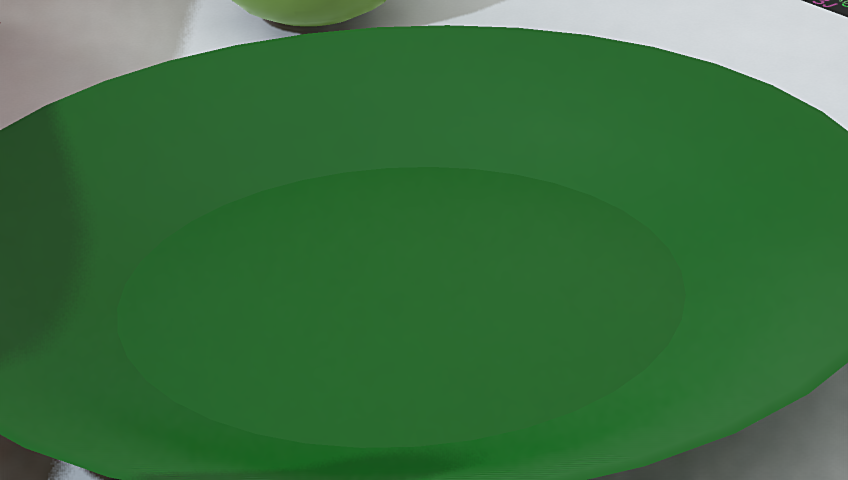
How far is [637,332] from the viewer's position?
1.405 feet

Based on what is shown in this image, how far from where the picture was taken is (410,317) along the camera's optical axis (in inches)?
17.26

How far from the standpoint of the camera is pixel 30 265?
0.452 metres

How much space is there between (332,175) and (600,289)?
0.303ft

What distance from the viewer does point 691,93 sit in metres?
0.503

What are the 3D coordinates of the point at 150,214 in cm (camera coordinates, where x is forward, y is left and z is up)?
(48.4, 6.8, 0.6)

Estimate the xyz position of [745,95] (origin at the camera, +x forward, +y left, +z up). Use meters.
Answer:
(0.494, -0.082, 0.037)

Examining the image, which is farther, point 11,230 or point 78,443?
point 11,230

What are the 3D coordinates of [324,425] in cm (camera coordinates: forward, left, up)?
(40.0, 2.1, -3.8)

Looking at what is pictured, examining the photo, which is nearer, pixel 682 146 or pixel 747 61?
pixel 682 146

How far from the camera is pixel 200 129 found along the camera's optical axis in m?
0.511

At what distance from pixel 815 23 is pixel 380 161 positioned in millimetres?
165

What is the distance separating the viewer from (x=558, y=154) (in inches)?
19.83

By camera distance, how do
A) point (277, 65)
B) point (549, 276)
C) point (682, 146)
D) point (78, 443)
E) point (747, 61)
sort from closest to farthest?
point (78, 443)
point (549, 276)
point (682, 146)
point (277, 65)
point (747, 61)

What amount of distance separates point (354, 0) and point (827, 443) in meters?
0.249

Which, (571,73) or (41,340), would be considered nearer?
(41,340)

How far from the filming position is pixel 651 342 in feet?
1.392

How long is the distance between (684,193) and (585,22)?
14.0 cm

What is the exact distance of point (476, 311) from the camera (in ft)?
1.442

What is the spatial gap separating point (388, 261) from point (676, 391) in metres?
0.093

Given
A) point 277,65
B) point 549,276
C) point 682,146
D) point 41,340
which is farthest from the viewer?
point 277,65

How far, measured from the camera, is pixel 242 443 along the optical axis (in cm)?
39.1
